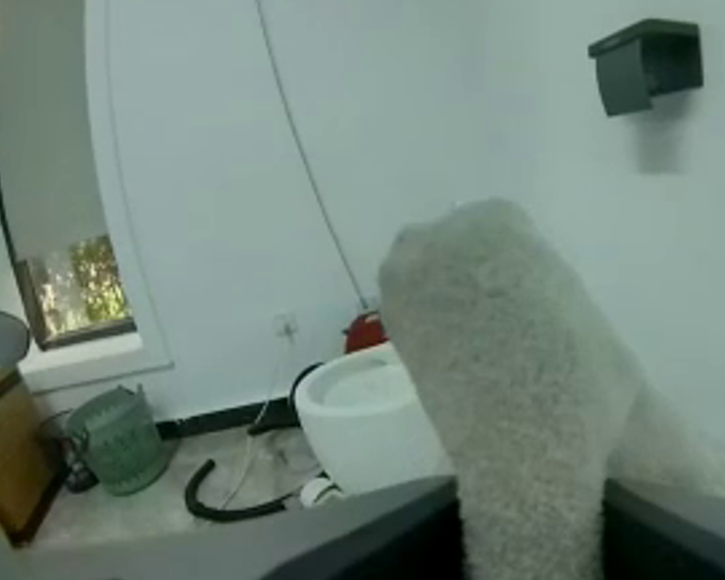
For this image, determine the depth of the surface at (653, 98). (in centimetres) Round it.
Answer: Approximately 53 centimetres.
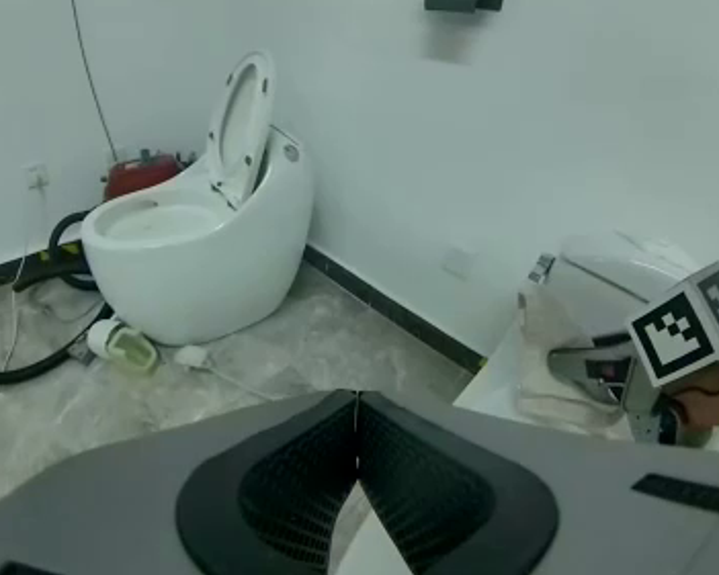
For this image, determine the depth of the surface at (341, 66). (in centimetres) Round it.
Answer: Approximately 83 centimetres.
